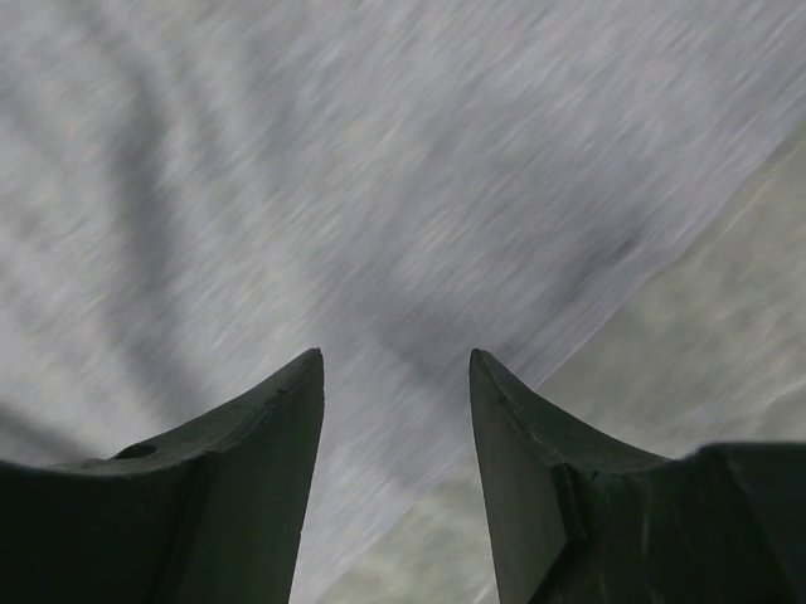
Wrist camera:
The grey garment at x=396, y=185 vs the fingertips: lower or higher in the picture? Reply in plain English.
The grey garment at x=396, y=185 is higher in the picture.
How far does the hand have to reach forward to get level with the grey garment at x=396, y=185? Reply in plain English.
Projected onto the approach axis, the distance from the fingertips to the grey garment at x=396, y=185 comes to 4.6 centimeters.
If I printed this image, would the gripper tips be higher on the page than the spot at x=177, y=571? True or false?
True.
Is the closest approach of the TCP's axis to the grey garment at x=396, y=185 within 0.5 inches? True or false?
False
